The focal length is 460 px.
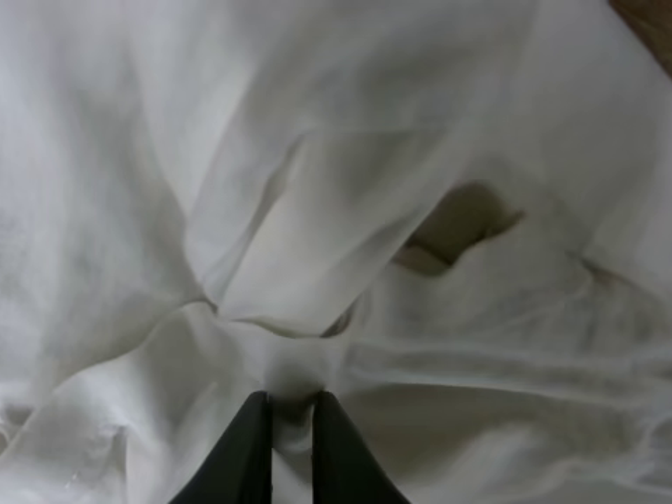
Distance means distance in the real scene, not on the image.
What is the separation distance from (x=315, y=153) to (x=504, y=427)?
84 millimetres

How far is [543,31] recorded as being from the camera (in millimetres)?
83

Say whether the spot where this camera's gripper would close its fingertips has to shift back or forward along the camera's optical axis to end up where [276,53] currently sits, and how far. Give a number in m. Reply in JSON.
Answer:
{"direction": "back", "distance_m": 0.020}

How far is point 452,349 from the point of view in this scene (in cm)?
10.3

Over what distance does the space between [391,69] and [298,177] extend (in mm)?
25

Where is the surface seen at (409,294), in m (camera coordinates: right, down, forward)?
(0.015, 0.009, 0.098)

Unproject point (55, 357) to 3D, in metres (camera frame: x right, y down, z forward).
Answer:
(-0.059, 0.022, 0.091)

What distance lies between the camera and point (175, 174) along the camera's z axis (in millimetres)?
82

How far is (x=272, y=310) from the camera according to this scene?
0.095 meters

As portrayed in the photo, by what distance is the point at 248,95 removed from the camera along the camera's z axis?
77mm

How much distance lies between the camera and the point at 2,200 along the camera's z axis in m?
0.077

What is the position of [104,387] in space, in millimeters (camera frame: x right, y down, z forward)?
(-50, 29, 94)

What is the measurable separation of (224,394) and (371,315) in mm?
38

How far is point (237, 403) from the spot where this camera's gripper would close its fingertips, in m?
0.015

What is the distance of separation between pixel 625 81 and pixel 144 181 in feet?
0.307

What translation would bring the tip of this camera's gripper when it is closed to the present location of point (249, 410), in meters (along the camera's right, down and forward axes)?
(-0.006, -0.005, -0.013)

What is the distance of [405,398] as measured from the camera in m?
0.115

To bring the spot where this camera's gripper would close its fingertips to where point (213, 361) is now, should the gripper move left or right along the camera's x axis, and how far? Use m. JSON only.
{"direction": "left", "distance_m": 0.018}

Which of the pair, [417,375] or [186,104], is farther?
[417,375]

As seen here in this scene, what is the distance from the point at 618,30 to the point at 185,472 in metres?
0.127

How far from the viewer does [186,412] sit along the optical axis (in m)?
0.098

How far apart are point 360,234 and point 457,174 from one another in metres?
0.023

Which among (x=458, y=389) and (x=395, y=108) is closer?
(x=395, y=108)

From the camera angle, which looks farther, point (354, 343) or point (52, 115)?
point (354, 343)

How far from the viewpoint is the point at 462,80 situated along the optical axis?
84mm
